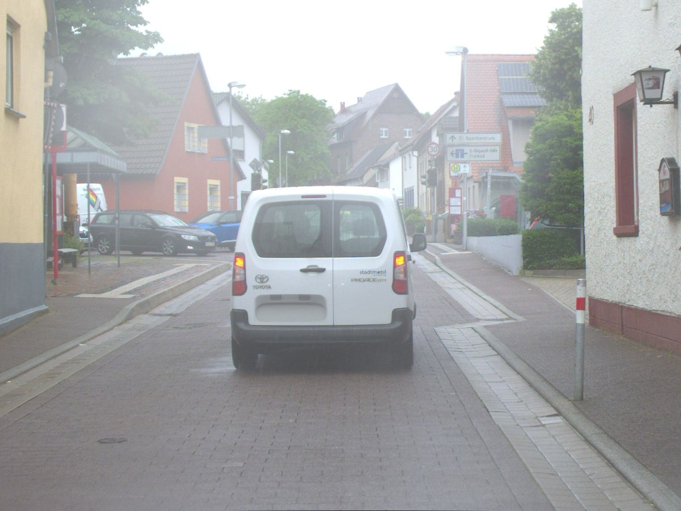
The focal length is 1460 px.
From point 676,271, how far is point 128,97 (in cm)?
2366

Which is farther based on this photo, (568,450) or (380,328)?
(380,328)

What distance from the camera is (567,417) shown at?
10895 mm

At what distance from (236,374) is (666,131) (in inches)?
191

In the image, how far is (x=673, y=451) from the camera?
356 inches

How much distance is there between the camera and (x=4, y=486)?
872 centimetres

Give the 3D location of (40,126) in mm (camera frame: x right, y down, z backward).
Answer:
(-4064, -1736, -19758)

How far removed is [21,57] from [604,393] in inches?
398

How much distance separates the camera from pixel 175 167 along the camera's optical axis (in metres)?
58.8

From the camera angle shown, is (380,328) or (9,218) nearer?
(380,328)

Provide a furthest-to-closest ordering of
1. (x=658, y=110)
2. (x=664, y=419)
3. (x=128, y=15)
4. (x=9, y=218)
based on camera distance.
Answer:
(x=128, y=15), (x=9, y=218), (x=658, y=110), (x=664, y=419)

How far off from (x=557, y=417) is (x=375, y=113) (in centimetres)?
378

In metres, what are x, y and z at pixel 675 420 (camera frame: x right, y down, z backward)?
(2.34, 1.14, -10.18)

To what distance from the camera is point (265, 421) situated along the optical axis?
10895mm

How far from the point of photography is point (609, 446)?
9455 mm

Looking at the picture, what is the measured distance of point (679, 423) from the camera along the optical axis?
33.4ft

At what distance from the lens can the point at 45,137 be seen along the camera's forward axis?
66.7ft

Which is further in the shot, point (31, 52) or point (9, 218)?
point (31, 52)

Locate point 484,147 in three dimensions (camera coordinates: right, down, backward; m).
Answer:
(4.44, -3.30, -44.81)

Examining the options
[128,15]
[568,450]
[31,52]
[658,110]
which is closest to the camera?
[568,450]

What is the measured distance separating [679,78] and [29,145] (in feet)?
29.8

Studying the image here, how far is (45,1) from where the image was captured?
19937 mm

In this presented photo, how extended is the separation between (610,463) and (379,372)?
5069mm
